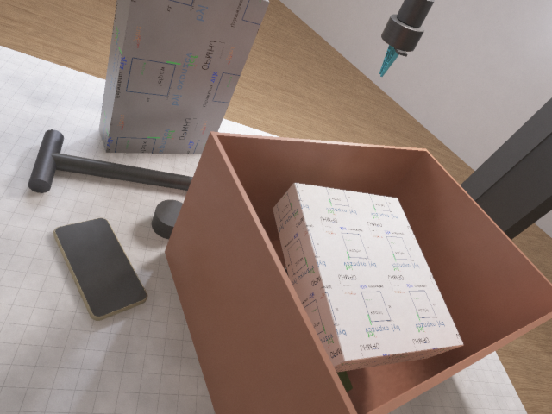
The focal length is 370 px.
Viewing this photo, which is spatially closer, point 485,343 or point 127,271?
point 127,271

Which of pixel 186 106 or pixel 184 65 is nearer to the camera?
pixel 184 65

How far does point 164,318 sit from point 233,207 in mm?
201

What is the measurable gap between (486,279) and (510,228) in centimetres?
127.6

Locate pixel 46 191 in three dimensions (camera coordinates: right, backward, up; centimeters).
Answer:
(-31.8, -51.0, 2.2)

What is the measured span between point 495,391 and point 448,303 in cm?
18.0

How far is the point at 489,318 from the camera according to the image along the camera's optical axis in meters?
0.55

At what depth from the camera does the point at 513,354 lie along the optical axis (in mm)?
1739

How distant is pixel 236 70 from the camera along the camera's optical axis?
0.60 m

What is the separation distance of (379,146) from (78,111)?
0.52 meters

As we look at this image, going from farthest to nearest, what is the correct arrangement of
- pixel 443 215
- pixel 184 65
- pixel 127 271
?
pixel 443 215 → pixel 184 65 → pixel 127 271

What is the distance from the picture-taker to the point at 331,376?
0.26 m

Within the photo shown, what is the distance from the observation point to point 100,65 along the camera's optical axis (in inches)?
74.98

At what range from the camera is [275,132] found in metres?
2.20

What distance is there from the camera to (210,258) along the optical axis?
40.7cm

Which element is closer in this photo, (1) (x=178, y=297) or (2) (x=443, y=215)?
(1) (x=178, y=297)

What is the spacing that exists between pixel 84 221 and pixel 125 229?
54 millimetres

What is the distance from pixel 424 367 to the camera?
0.59 metres

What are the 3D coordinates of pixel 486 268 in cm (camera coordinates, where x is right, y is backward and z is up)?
(31.3, -55.0, -9.2)

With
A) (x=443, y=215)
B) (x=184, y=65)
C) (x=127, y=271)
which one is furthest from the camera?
(x=443, y=215)

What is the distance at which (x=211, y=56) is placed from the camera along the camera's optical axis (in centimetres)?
56.5

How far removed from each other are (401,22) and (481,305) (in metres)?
0.60

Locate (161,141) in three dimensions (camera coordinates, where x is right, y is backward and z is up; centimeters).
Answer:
(-20.1, -64.8, 11.6)
